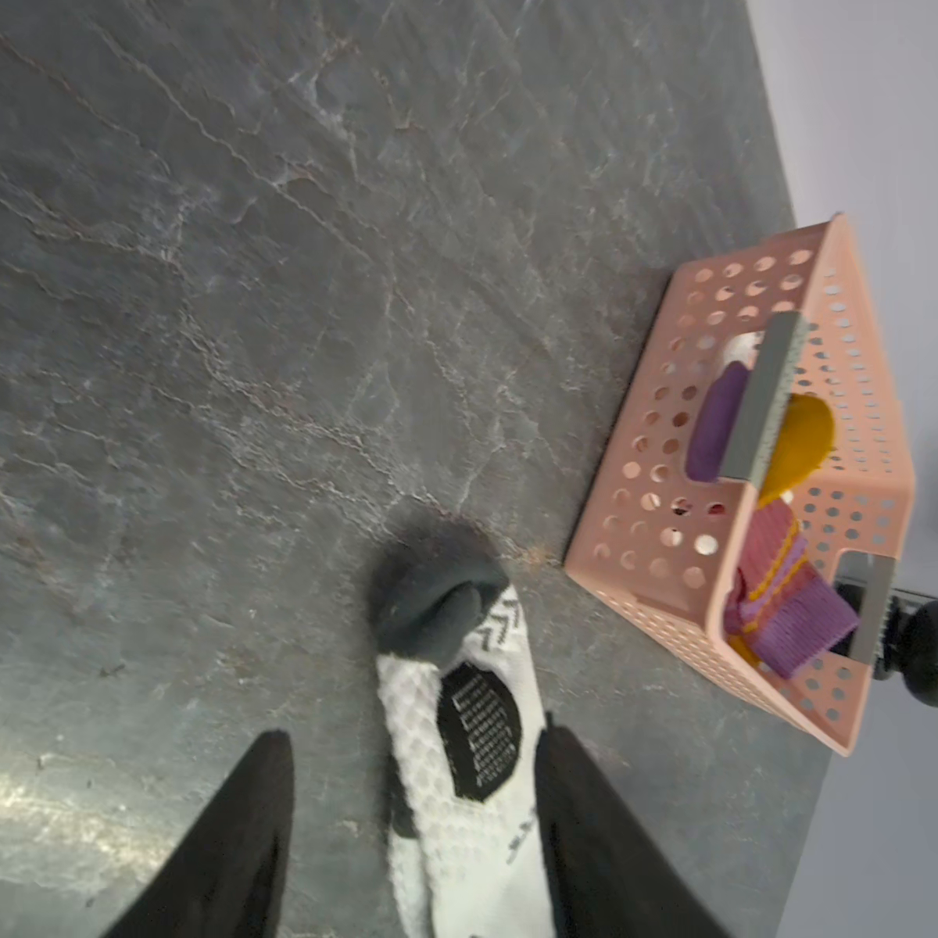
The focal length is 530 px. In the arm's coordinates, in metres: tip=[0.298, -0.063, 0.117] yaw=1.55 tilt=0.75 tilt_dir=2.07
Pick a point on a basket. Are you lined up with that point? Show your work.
Basket: pixel (656, 549)
Going straight down, the gripper lands at: (210, 594)
Offset right in the image ≈ 0.187 m
Offset up in the image ≈ -0.007 m (measured parallel to the ground, though from here the point appears above the landing spot)
Image right, in the arm's axes = (cos(yaw), sin(yaw)) = (cos(1.55), sin(1.55)) = (0.021, 1.000)
Image up, in the arm's axes = (-sin(yaw), cos(yaw)) = (-1.000, 0.021)
Move = offset right × image right + offset up × image up = 0.187 × (0.021, 1.000) + (-0.007) × (-1.000, 0.021) = (0.011, 0.187) m
Goal = tip + move = (0.298, -0.063) + (0.011, 0.187) = (0.309, 0.124) m
Length of the move = √(0.011² + 0.187²) = 0.187 m
Lined up (within 0.02 m)? 0.187 ≥ 0.02, so no
